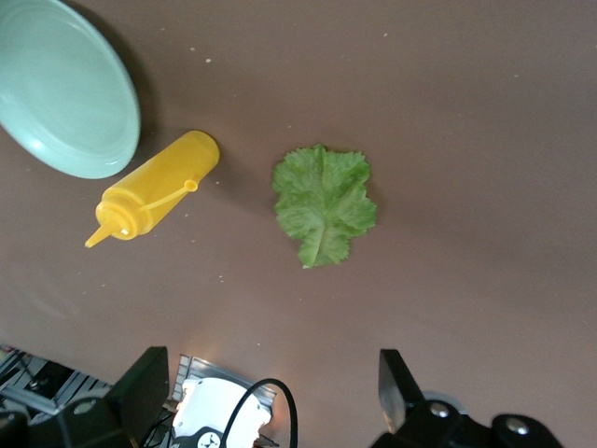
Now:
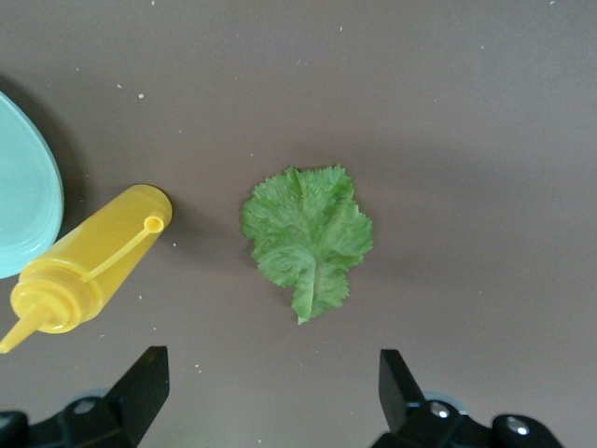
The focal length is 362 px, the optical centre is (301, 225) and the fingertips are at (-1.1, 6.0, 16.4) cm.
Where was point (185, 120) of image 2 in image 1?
[240, 88]
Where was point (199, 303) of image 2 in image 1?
[229, 231]
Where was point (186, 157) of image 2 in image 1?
[236, 116]
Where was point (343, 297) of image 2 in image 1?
[342, 258]
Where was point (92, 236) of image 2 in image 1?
[153, 175]
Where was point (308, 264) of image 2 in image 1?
[317, 226]
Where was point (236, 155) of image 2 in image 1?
[277, 124]
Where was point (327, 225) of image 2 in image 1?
[340, 198]
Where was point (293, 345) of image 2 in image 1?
[296, 283]
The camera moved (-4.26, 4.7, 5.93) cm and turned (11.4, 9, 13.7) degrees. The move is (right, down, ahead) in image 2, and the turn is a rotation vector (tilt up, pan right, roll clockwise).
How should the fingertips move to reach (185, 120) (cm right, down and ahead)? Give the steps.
Match in image 1: (240, 88)
Lens distortion: small
With the camera's turn undone = (240, 88) rotated by (-11.4, -9, -13.7) degrees = (162, 185)
Parallax in y = 185 - 120 = 65 px
Pixels from centre = 185 - 225 = -40 px
Depth = (focal length * move down - pixels from centre * move ahead) / parallax = (362 * 4.7 - (-40) * 5.93) / 65 = (1701.4 - (-237.2)) / 65 = 1938.6 / 65 = 29.8 cm
Right of the camera = (x - centre x) * depth / focal length = (185 - 301) * 29.8 / 362 = -9.5 cm
Down from the camera = (y - centre y) * depth / focal length = (120 - 225) * 29.8 / 362 = -8.6 cm
Offset = (right, down, depth) - fingertips = (-9.5, -8.6, 29.8) - (-1.1, 6.0, 16.4) = (-8.4, -14.6, 13.4) cm
If I closed now, would that point be between the fingertips? no
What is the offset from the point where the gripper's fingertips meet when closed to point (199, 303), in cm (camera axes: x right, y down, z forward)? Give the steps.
Match in image 1: (229, 231)
Lens distortion: small
With the camera's turn undone = (229, 231) rotated by (-11.4, -9, -13.7) degrees = (178, 331)
Parallax in y = 331 - 303 = 28 px
Pixels from centre = 331 - 225 = 106 px
Depth = (focal length * move down - pixels from centre * move ahead) / parallax = (362 * 4.7 - 106 * 5.93) / 28 = (1701.4 - 628.58) / 28 = 1072.82 / 28 = 38.3 cm
Right of the camera = (x - centre x) * depth / focal length = (199 - 301) * 38.3 / 362 = -10.8 cm
Down from the camera = (y - centre y) * depth / focal length = (303 - 225) * 38.3 / 362 = 8.3 cm
Offset = (right, down, depth) - fingertips = (-10.8, 8.3, 38.3) - (-1.1, 6.0, 16.4) = (-9.7, 2.3, 21.9) cm
If I closed now, would that point be between the fingertips? no
